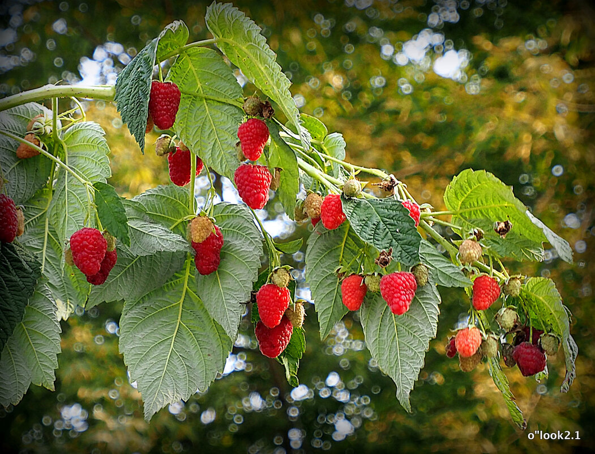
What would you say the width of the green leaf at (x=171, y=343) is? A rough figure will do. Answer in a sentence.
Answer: The breadth of the green leaf at (x=171, y=343) is about 2 inches.
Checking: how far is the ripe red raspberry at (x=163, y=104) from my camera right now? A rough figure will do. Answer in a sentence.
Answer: The ripe red raspberry at (x=163, y=104) has a depth from the camera of 17 inches.
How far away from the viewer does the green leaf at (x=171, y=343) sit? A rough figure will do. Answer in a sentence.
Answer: The green leaf at (x=171, y=343) has a depth from the camera of 18 inches.
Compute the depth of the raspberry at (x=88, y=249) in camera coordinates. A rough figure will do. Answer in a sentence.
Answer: The distance between the lens and the raspberry at (x=88, y=249) is 17 inches.
